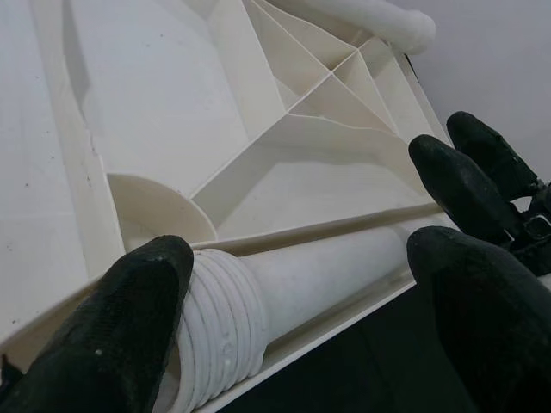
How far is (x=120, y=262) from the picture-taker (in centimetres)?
7.5

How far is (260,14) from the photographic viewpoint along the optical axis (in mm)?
265

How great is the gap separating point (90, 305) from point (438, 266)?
7.5cm

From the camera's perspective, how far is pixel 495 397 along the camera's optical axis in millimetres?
64

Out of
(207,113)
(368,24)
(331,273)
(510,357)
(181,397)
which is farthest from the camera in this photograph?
(368,24)

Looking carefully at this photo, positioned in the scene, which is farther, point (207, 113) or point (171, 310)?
point (207, 113)

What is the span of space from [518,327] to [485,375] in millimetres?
13

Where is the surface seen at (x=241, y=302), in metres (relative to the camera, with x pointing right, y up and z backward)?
(-0.011, -0.028, -0.101)

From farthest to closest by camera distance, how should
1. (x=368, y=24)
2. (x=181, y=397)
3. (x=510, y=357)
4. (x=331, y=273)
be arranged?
(x=368, y=24), (x=331, y=273), (x=181, y=397), (x=510, y=357)

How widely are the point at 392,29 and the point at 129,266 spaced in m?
0.40

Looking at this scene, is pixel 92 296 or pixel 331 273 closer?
pixel 92 296

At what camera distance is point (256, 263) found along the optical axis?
122mm

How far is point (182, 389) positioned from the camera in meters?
0.09

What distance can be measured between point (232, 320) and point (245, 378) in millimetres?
20

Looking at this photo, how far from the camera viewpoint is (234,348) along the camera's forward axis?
0.10m

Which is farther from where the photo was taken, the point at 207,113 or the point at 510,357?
the point at 207,113

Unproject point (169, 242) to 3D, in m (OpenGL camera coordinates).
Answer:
(-0.027, -0.009, -0.088)

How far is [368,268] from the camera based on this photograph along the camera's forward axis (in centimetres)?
16.1

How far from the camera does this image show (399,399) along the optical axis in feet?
0.88

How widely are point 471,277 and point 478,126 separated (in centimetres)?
21.7

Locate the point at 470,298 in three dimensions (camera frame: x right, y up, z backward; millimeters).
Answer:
(38, -19, -70)

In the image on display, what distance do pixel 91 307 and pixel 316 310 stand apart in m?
0.09

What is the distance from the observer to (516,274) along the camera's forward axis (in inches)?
2.63
